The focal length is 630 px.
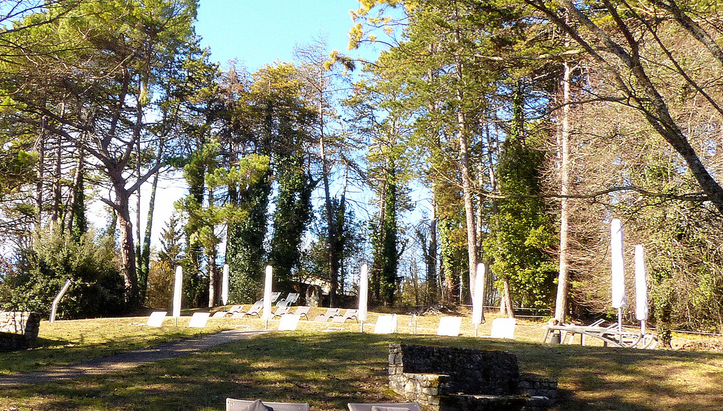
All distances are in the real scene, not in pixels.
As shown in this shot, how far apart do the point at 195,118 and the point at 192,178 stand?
14.5 feet

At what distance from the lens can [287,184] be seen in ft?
98.3

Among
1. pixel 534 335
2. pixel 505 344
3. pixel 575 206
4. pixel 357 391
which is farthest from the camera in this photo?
pixel 575 206

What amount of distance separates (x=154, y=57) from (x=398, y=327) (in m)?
15.8

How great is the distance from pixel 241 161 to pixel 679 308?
16945mm

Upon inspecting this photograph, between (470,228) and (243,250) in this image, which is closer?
(470,228)

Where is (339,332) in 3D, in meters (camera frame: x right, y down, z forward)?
(-0.54, 2.86, 14.19)

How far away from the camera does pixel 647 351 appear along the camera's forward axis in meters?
11.4

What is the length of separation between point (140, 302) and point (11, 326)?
11131mm

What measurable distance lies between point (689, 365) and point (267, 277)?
9555 mm

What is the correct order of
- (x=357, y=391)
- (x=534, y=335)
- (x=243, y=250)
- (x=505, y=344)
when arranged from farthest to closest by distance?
(x=243, y=250)
(x=534, y=335)
(x=505, y=344)
(x=357, y=391)

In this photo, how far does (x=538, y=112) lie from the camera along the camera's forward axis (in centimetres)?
2583

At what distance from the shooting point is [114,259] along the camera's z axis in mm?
20591

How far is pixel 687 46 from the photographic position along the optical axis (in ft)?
54.1

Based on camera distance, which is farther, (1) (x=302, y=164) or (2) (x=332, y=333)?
(1) (x=302, y=164)

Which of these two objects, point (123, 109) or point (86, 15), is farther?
point (123, 109)

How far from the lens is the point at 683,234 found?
1729cm

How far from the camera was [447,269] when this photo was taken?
3023 centimetres

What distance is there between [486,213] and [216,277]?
481 inches

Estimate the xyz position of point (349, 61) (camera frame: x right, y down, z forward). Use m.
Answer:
(-0.72, -7.02, 31.45)

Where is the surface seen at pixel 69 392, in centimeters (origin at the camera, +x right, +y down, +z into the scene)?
(-370, 237, 750)

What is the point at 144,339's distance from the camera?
44.2 feet

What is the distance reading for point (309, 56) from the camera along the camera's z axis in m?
31.9
